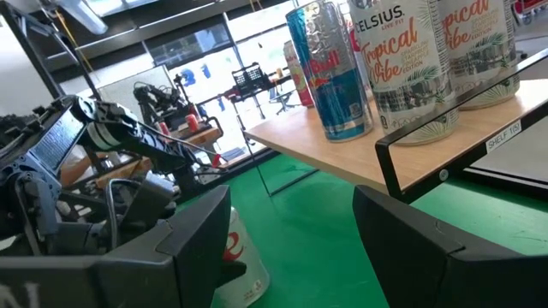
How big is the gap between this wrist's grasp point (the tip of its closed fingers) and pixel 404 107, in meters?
0.147

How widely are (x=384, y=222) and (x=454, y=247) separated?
0.077 ft

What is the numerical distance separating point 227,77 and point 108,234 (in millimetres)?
3114

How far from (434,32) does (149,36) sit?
336.5cm

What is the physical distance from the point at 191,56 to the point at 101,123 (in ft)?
9.768

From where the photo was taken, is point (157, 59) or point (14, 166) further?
point (157, 59)

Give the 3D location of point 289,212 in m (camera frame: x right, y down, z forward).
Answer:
(0.032, 0.105, 0.505)

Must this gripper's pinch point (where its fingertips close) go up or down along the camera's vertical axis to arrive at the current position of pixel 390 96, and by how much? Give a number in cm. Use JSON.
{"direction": "up", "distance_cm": 6.4}

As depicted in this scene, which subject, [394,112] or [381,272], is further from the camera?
[394,112]

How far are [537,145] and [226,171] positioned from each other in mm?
678

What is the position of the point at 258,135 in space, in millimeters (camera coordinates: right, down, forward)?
(-24, -32, 469)

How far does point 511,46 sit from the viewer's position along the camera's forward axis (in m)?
0.221

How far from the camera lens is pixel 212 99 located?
307.4 centimetres

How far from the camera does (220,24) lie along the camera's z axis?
10.395 ft

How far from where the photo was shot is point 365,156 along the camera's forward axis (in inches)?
9.22

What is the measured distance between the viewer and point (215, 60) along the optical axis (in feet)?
10.355

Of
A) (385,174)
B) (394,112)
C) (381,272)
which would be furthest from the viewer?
(394,112)

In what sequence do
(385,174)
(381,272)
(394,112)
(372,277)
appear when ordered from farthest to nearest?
(372,277)
(394,112)
(385,174)
(381,272)

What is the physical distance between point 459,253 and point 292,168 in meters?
0.642

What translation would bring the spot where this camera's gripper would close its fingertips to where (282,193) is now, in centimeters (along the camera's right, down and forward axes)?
(1.0, 6.4, 47.9)

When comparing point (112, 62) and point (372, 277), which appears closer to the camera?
point (372, 277)

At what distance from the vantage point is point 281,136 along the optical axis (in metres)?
0.405

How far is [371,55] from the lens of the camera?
0.693ft

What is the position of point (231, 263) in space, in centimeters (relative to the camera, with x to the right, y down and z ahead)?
(-4.3, 11.6, 29.7)

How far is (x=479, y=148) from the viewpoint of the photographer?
19.1 centimetres

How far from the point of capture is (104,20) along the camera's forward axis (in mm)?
2883

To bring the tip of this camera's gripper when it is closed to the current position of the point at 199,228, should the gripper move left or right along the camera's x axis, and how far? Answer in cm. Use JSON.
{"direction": "left", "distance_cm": 2.9}
